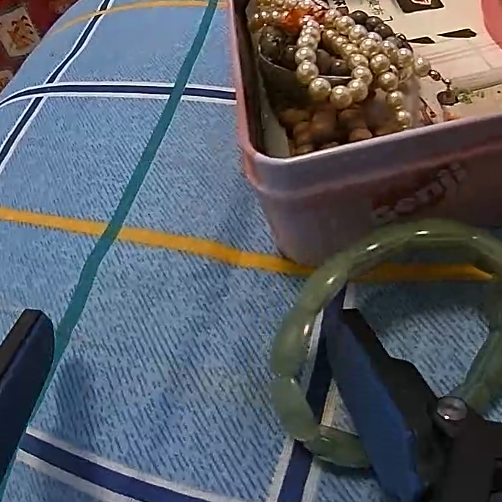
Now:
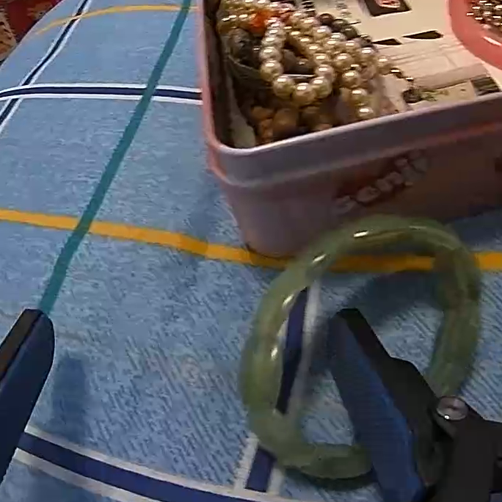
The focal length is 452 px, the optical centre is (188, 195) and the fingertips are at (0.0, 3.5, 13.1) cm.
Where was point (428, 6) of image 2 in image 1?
[461, 3]
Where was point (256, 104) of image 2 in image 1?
[290, 106]
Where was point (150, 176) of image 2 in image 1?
[179, 180]
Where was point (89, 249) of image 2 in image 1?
[118, 256]
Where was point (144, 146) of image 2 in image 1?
[174, 148]
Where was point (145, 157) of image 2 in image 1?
[174, 159]
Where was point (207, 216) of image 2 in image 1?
[239, 222]
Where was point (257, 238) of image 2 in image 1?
[292, 247]
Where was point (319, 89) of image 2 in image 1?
[356, 92]
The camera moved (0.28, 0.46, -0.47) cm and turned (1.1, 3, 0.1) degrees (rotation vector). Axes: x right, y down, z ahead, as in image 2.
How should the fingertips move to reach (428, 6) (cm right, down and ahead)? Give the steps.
Same point in image 1: (461, 3)
Lens distortion: too large to triangulate
Depth ~ 19.5 cm
Right of the camera ~ 12.5 cm
Down from the camera ~ -9.8 cm
From the fingertips = (right, down, depth) - fingertips = (12.5, -9.8, 19.5) - (0.0, 3.5, 13.1) = (12.5, -13.3, 6.4) cm
Between the fingers? no
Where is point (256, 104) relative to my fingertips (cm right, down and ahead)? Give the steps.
Same point in image 1: (290, 106)
Lens distortion: too large to triangulate
Depth ~ 16.0 cm
Right of the camera = (x - centre x) * depth / focal length = (256 - 188) * 16.0 / 452 = 2.4 cm
Down from the camera = (y - centre y) * depth / focal length = (104 - 195) * 16.0 / 452 = -3.2 cm
From the fingertips = (right, down, depth) - fingertips = (2.4, -3.2, 16.0) - (0.0, 3.5, 13.1) = (2.4, -6.7, 2.9) cm
Between the fingers? no
